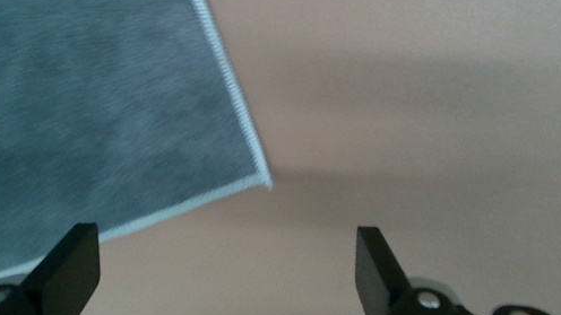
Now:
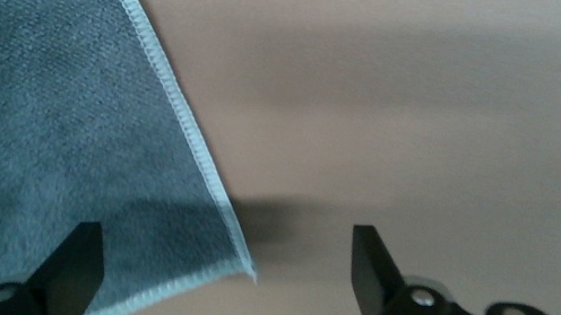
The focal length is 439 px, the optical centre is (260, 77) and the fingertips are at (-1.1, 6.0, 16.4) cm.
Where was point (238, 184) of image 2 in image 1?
[263, 124]
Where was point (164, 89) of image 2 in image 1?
[217, 58]
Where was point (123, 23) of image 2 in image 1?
[194, 13]
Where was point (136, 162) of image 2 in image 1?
[196, 105]
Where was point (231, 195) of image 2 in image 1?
[258, 130]
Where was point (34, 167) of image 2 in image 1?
[129, 107]
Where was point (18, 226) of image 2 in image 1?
[115, 146]
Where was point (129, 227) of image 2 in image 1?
[187, 151]
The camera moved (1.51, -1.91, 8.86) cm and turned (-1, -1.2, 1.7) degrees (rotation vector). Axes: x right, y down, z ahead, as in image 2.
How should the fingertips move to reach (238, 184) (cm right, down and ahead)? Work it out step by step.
In image 1: (263, 124)
Lens distortion: small
With the camera's turn undone = (263, 124) rotated by (1, 1.2, -1.7) degrees = (273, 116)
Parallax in y = 116 − 184 = -68 px
Pixels from centre = 116 − 77 = 39 px
Depth = (focal length × move down − pixels from centre × move ahead) ÷ parallax = (439 × (-1.91) − 39 × 8.86) ÷ (-68) = (-838.49 − 345.54) ÷ (-68) = -1184.03 ÷ (-68) = 17.4 cm
Right of the camera = (x − centre x) × depth ÷ focal length = (238 − 260) × 17.4 ÷ 439 = -0.9 cm
Down from the camera = (y − centre y) × depth ÷ focal length = (184 − 77) × 17.4 ÷ 439 = 4.2 cm
Offset = (right, down, depth) − fingertips = (-0.9, 4.2, 17.4) − (-1.1, 6.0, 16.4) = (0.2, -1.8, 1.0) cm
Would closing now pinch that exact spot? maybe
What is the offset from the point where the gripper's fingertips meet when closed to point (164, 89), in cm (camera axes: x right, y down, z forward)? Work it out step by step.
In image 1: (217, 58)
Lens distortion: small
With the camera's turn undone = (217, 58) rotated by (1, 1.2, -1.7) degrees = (226, 52)
Parallax in x = 226 − 164 = 62 px
Pixels from centre = 226 − 260 = -34 px
Depth = (focal length × move right − pixels from centre × move ahead) ÷ parallax = (439 × 1.51 − (-34) × 8.86) ÷ 62 = (662.89 − (-301.24)) ÷ 62 = 964.13 ÷ 62 = 15.6 cm
Right of the camera = (x − centre x) × depth ÷ focal length = (164 − 260) × 15.6 ÷ 439 = -3.4 cm
Down from the camera = (y − centre y) × depth ÷ focal length = (89 − 77) × 15.6 ÷ 439 = 0.4 cm
Offset = (right, down, depth) − fingertips = (-3.4, 0.4, 15.6) − (-1.1, 6.0, 16.4) = (-2.3, -5.6, -0.8) cm
Would closing now pinch that exact spot? no
